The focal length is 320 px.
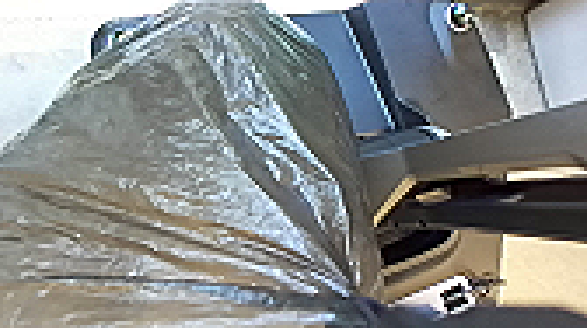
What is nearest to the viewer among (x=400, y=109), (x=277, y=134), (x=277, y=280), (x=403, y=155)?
(x=277, y=280)

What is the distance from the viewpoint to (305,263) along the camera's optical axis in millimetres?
113

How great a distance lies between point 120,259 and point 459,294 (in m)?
0.493

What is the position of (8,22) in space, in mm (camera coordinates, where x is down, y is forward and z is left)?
(-283, 630, 568)

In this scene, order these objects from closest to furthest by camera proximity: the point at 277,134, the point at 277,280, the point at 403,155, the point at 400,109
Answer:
the point at 277,280, the point at 277,134, the point at 403,155, the point at 400,109

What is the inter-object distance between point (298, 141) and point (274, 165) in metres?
0.018

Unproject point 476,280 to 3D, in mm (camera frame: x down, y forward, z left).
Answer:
(180, 486, -282)

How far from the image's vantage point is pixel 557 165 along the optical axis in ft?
0.549

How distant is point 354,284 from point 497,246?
50.3 cm

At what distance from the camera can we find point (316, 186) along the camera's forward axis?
13.4 centimetres

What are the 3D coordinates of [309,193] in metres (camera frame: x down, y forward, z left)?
(0.012, 0.131, -0.007)

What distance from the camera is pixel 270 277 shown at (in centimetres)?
11.1

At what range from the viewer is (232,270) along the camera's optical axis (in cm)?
11.3

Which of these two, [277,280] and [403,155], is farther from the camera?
[403,155]

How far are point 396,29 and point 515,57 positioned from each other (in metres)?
0.761

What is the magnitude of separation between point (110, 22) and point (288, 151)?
0.401 meters

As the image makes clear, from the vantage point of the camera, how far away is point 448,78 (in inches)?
21.31

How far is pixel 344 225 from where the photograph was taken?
12.7cm

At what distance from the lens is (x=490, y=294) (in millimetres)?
495

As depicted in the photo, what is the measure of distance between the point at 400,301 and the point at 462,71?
400 millimetres

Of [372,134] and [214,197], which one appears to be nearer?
[214,197]

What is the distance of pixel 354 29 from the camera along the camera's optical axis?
55.2 cm
